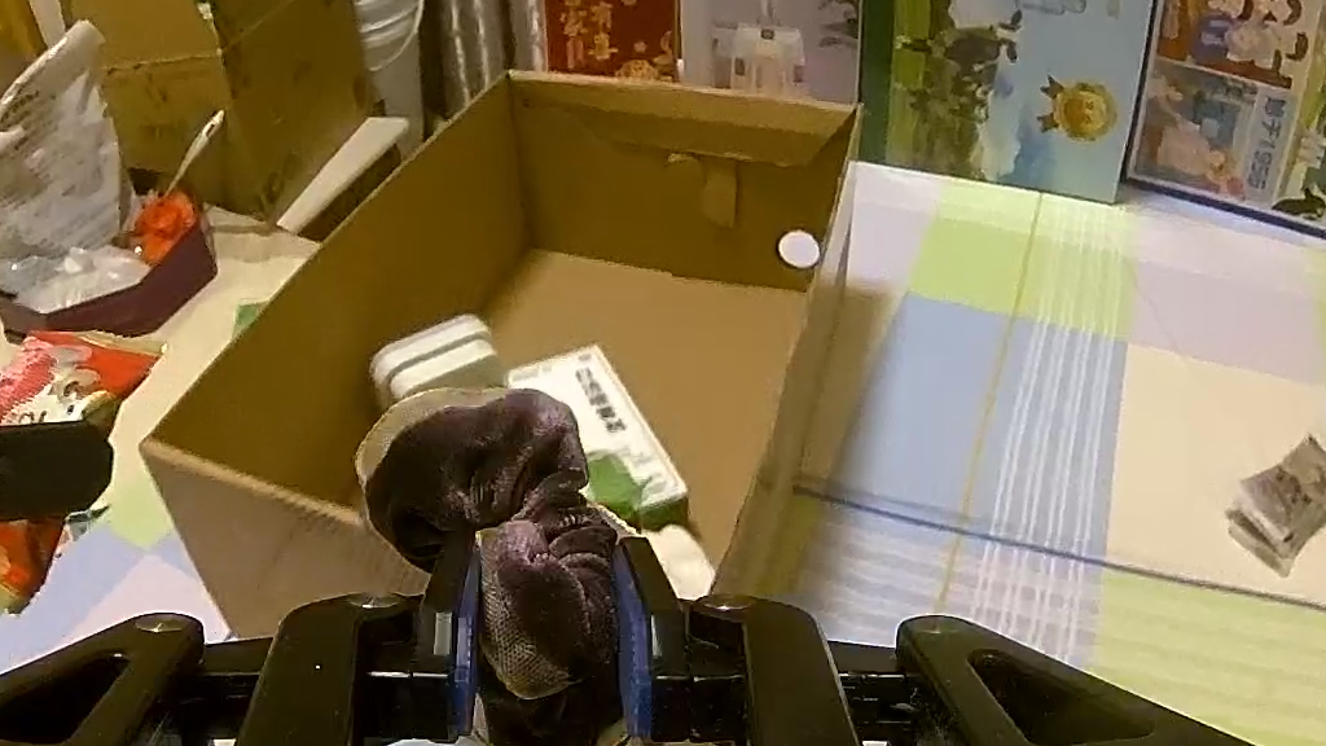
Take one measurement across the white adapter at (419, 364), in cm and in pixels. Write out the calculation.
Physical size ≈ 6.3 cm
Edge pixels: (369, 375), (495, 348)
Size in pixels = √((495 − 369)² + (375 − 348)²) = 129 px
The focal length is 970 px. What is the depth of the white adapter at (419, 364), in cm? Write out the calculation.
Depth = focal length × physical size / size in pixels = 970 × 6.3 / 129 = 47.4 cm
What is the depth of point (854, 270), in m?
0.60
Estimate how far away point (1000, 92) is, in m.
0.62
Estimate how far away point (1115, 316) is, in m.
0.53
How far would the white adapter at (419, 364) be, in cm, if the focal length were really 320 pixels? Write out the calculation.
Depth = focal length × physical size / size in pixels = 320 × 6.3 / 129 = 15.6 cm
